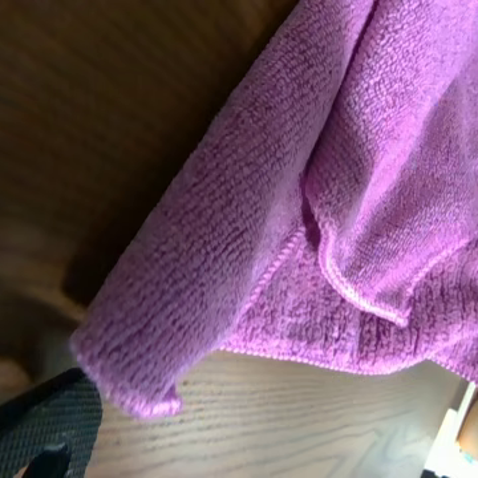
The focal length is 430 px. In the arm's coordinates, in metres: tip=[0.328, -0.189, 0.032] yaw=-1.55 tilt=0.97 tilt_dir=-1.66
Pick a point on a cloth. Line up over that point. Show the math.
Cloth: pixel (397, 211)
Spot straight below the gripper: (222, 354)
Offset right in the image: about 0.093 m
Offset up in the image: about 0.001 m
Image right, in the arm's axes = (cos(yaw), sin(yaw)) = (cos(-1.55), sin(-1.55)) = (0.021, -1.000)
Image up, in the arm's axes = (-sin(yaw), cos(yaw)) = (1.000, 0.021)
Move = offset right * image right + offset up * image up = 0.093 * (0.021, -1.000) + 0.001 * (1.000, 0.021) = (0.003, -0.093) m
Goal = tip + move = (0.328, -0.189) + (0.003, -0.093) = (0.331, -0.282) m
Length of the move = sqrt(0.003^2 + (-0.093)^2) = 0.093 m
Lined up before the move (within 0.02 m)? 0.093 >= 0.02, so no
